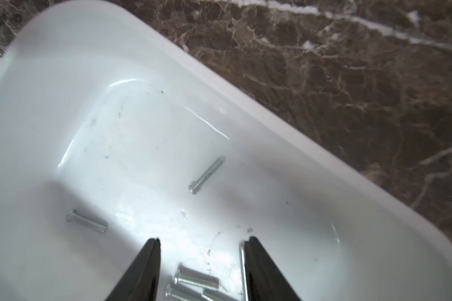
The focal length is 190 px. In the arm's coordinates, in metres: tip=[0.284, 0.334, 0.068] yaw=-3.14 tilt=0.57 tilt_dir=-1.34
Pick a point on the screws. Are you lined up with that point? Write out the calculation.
Screws: at (195, 278)
Going straight down, the gripper lands at: (209, 218)
Gap right in the image ≈ -0.011 m
Gap up in the image ≈ -0.042 m
Image right, in the arm's axes = (cos(yaw), sin(yaw)) = (cos(-3.14), sin(-3.14)) = (-1.000, -0.002)
Image up, in the arm's axes = (-sin(yaw), cos(yaw)) = (0.002, -1.000)
Move = gap right × image right + gap up × image up = -0.011 × (-1.000, -0.002) + (-0.042) × (0.002, -1.000) = (0.011, 0.042) m
Target = tip + move = (0.284, 0.334) + (0.011, 0.042) = (0.295, 0.376) m
Distance to move = √(0.011² + 0.042²) = 0.043 m
Lined up (within 0.02 m)? 0.043 ≥ 0.02, so no
